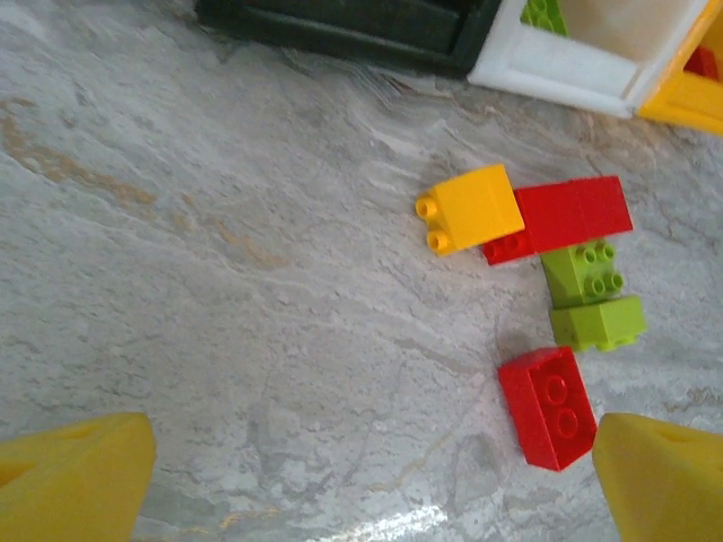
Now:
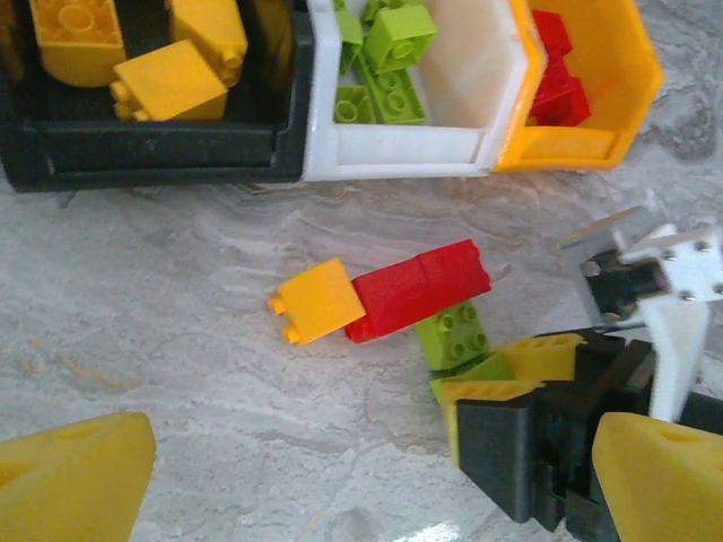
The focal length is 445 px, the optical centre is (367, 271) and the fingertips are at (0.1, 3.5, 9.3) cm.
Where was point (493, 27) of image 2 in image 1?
out of view
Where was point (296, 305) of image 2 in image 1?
[451, 207]
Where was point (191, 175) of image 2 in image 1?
[370, 46]
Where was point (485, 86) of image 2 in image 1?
[653, 15]
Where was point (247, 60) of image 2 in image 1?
out of view
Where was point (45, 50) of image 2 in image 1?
out of view
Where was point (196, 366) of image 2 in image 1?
[341, 257]
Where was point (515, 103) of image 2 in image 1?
[684, 39]
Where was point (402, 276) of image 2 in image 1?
[558, 197]
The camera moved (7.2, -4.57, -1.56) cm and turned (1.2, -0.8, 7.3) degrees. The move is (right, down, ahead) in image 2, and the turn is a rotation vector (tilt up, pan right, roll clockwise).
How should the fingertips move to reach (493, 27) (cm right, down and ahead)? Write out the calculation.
Same point in image 1: out of view, so can't triangulate
Depth by eye ≈ 24.4 cm
Right of the camera ≈ 7.0 cm
Down from the camera ≈ -13.6 cm
From the fingertips = (right, down, depth) - fingertips = (7.0, -13.6, 24.4) - (0.1, 3.5, 9.3) = (6.9, -17.1, 15.1) cm
Between the fingers? no
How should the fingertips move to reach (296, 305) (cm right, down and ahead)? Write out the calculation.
Same point in image 1: (451, 207)
Lens distortion: small
With the camera's turn undone = (451, 207) rotated by (-1.2, 0.8, -7.3) degrees = (449, 206)
Parallax in x = 449 - 296 = 153 px
Pixels from centre = 449 - 367 = 82 px
Depth = (focal length × move right - pixels from centre × move ahead) / parallax = (445 × 7.2 - 82 × (-1.56)) / 153 = (3204 - (-127.92)) / 153 = 3331.92 / 153 = 21.8 cm
Right of the camera = (x - centre x) × depth / focal length = (296 - 367) × 21.8 / 445 = -3.5 cm
Down from the camera = (y - centre y) × depth / focal length = (305 - 271) × 21.8 / 445 = 1.7 cm
From the fingertips = (right, down, depth) - fingertips = (-3.5, 1.7, 21.8) - (0.1, 3.5, 9.3) = (-3.6, -1.8, 12.5) cm
Between the fingers? no
